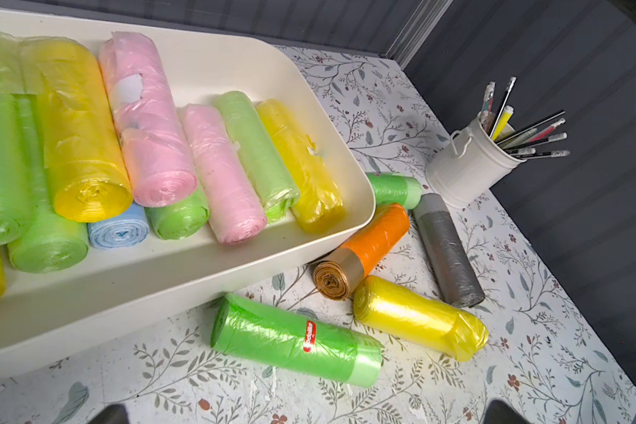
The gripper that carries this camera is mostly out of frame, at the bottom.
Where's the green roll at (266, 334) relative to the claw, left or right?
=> left
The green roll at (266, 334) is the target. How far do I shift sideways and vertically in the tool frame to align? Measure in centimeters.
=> 3 cm to the left and 12 cm down
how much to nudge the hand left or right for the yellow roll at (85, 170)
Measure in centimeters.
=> 14 cm to the left
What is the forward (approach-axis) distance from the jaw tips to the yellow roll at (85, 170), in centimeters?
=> 16 cm
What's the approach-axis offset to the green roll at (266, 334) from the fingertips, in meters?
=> 0.15 m
